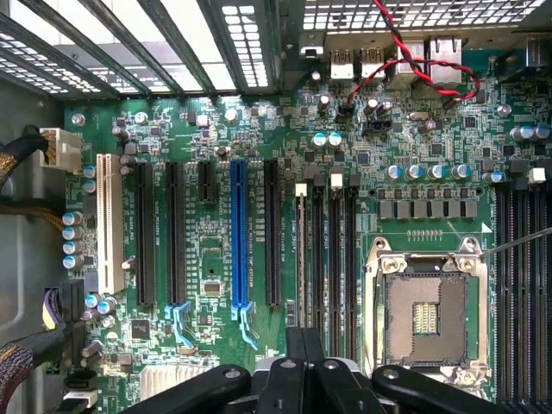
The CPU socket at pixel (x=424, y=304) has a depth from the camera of 21.2 centimetres.
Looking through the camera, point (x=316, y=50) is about 18.6 centimetres away.
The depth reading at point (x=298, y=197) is 21.1 centimetres.
